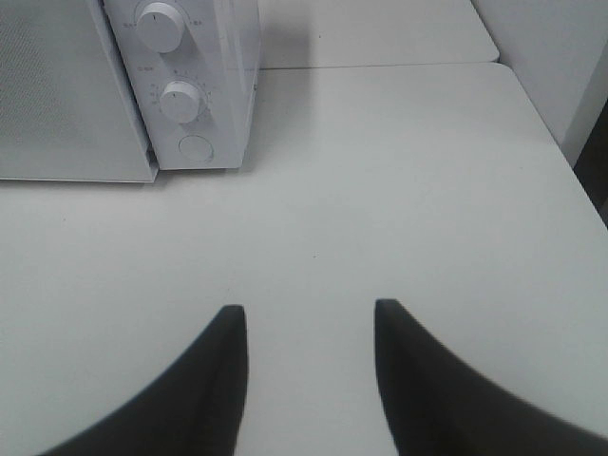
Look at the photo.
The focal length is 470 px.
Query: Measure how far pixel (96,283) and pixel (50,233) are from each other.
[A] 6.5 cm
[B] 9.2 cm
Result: B
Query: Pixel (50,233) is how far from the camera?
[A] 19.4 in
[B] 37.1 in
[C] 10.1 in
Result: A
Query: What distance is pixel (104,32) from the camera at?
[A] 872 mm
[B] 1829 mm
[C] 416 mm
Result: C
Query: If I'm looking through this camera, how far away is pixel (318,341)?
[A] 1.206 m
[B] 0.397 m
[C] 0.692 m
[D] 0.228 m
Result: B
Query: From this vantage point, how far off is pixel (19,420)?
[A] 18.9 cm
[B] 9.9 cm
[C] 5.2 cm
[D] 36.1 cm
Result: D
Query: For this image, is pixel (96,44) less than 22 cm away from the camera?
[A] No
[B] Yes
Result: A
